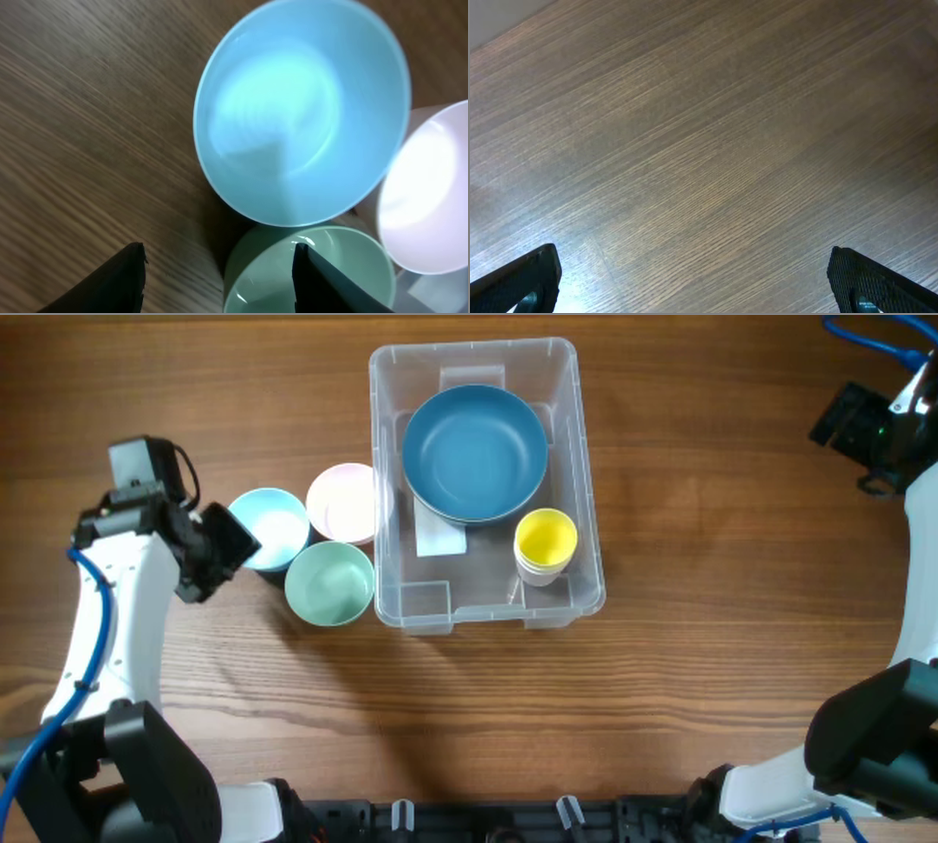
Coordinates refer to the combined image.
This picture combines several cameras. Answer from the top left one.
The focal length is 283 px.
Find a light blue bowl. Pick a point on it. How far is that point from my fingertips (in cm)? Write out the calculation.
Where the fingertips would meet: pixel (218, 257), depth ~ 9.5 cm
Light blue bowl: pixel (302, 109), depth ~ 19.1 cm
Ahead = object depth - fingertip depth = 19.1 - 9.5 = 9.6 cm
Right of the fingertips ~ 5.7 cm
Down from the fingertips ~ -6.6 cm
Distance = sqrt(ahead**2 + right**2 + down**2) = sqrt(9.6**2 + 5.7**2 + (-6.6)**2) = 13.0 cm
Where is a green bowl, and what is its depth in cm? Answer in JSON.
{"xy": [353, 254], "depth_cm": 20.5}
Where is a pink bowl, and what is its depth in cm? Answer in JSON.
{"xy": [440, 195], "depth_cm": 22.5}
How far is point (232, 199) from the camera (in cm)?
15.6
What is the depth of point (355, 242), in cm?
19.3
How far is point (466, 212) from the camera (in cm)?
21.0
